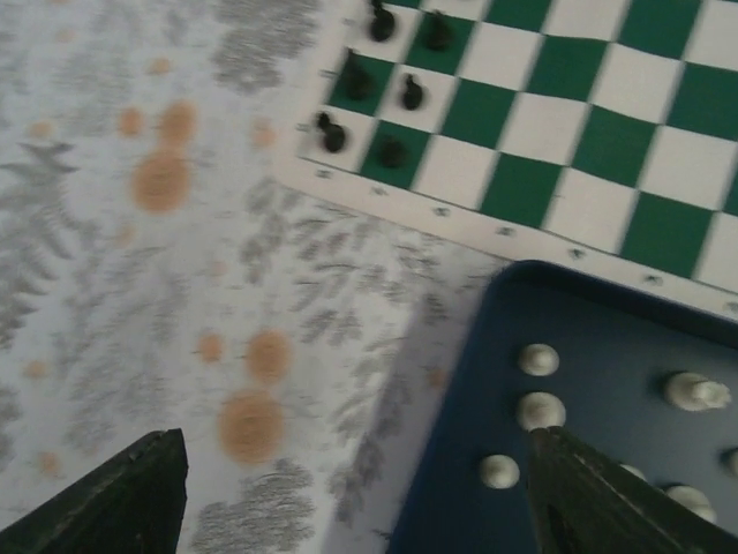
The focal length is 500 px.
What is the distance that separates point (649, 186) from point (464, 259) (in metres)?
0.100

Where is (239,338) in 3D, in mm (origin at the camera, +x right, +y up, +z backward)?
(-78, -37, -297)

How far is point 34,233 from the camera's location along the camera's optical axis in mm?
346

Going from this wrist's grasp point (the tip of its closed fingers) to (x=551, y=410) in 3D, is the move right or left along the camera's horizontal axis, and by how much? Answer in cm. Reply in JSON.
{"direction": "right", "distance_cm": 9.0}

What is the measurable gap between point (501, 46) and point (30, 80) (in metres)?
0.351

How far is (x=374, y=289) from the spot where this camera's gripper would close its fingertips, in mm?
191

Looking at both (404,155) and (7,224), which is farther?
(7,224)

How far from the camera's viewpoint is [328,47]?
0.319 meters

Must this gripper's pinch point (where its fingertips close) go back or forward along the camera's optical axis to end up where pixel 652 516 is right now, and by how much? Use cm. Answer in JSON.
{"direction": "back", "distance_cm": 3.5}

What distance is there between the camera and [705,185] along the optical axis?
0.256 meters

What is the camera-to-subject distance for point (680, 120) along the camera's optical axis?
26.4 centimetres

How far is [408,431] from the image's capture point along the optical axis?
266mm

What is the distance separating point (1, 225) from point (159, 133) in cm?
14.3

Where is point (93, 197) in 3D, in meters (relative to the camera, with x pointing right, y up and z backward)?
(-0.194, 0.056, -0.340)

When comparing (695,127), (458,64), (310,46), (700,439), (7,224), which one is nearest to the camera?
(700,439)

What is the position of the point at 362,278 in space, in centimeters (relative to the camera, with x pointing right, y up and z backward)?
(-0.4, -0.1, -28.7)

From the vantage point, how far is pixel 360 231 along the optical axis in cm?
29.2

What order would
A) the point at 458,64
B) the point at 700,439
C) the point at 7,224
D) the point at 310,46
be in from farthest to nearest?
the point at 7,224 > the point at 310,46 > the point at 458,64 > the point at 700,439

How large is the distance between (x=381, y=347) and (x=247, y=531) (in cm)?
12.7

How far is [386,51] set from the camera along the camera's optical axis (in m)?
0.308

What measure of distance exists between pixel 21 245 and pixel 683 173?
421mm

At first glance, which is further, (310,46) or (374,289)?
(310,46)

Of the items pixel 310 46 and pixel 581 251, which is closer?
pixel 581 251

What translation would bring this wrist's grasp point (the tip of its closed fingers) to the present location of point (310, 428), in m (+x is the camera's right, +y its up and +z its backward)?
(-0.030, -0.050, -0.183)

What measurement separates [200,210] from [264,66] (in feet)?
0.345

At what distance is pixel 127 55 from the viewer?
0.355 m

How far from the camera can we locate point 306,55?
1.054 ft
